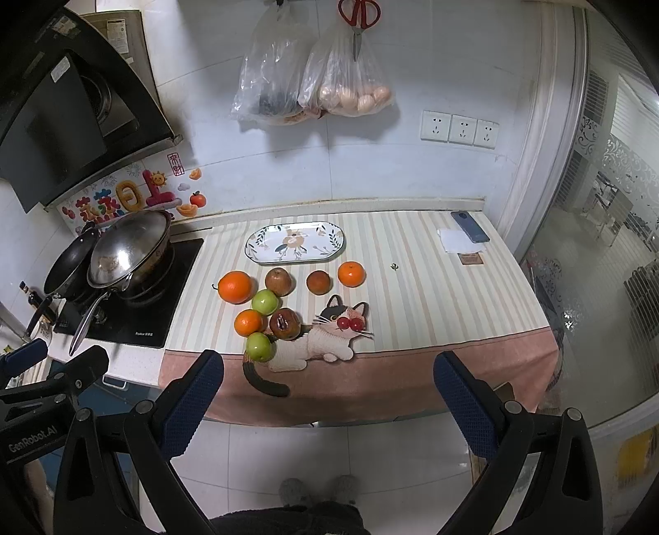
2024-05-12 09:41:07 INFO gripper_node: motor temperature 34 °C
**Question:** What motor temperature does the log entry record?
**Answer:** 34 °C

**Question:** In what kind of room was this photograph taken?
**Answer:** A kitchen

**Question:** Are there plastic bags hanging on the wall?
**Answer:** Yes, plastic bags are hanging on the wall.

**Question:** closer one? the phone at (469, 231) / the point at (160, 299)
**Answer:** The point at (160, 299)

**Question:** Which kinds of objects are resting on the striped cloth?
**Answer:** Round fruits, a plate, a phone and a cat-shaped decoration

